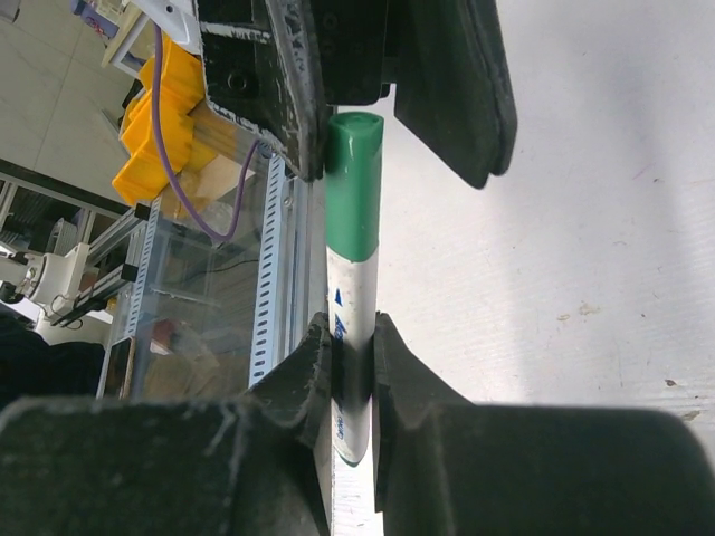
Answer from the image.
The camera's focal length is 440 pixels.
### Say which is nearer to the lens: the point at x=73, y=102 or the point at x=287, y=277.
Comparing the point at x=73, y=102 with the point at x=287, y=277, the nearer to the camera is the point at x=287, y=277.

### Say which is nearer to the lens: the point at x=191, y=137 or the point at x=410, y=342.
Comparing the point at x=191, y=137 with the point at x=410, y=342, the nearer to the camera is the point at x=410, y=342.

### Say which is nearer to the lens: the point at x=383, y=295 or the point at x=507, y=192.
Comparing the point at x=383, y=295 with the point at x=507, y=192, the nearer to the camera is the point at x=507, y=192.

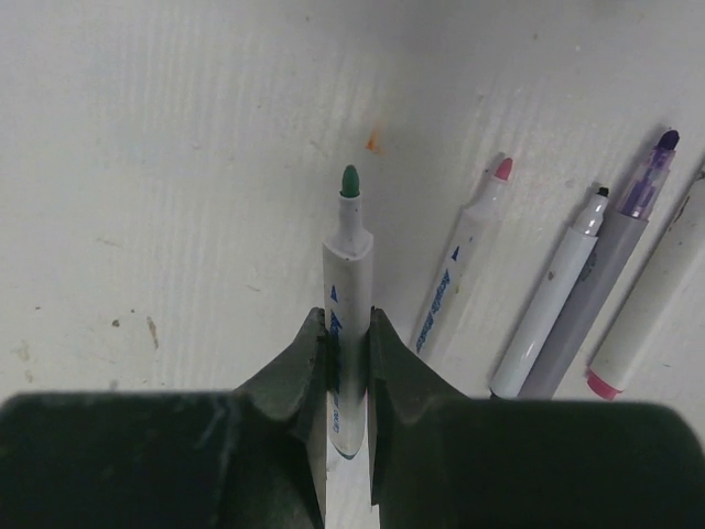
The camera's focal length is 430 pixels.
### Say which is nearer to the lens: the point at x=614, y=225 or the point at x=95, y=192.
Comparing the point at x=614, y=225 with the point at x=95, y=192, the nearer to the camera is the point at x=614, y=225.

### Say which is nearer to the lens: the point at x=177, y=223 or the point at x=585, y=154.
Comparing the point at x=177, y=223 with the point at x=585, y=154, the nearer to the camera is the point at x=585, y=154.

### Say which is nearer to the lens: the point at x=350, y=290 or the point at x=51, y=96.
Comparing the point at x=350, y=290 with the point at x=51, y=96, the nearer to the camera is the point at x=350, y=290.

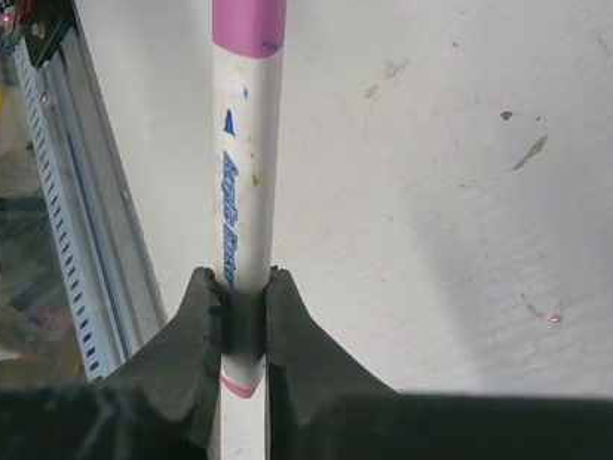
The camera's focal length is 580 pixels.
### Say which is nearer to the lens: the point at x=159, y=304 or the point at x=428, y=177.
Comparing the point at x=159, y=304 with the point at x=428, y=177, the nearer to the camera is the point at x=428, y=177.

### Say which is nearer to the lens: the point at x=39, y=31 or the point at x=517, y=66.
Comparing the point at x=39, y=31 with the point at x=517, y=66, the nearer to the camera is the point at x=517, y=66.

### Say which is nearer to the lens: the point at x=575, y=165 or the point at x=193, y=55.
Comparing the point at x=575, y=165 with the point at x=193, y=55, the nearer to the camera is the point at x=575, y=165.

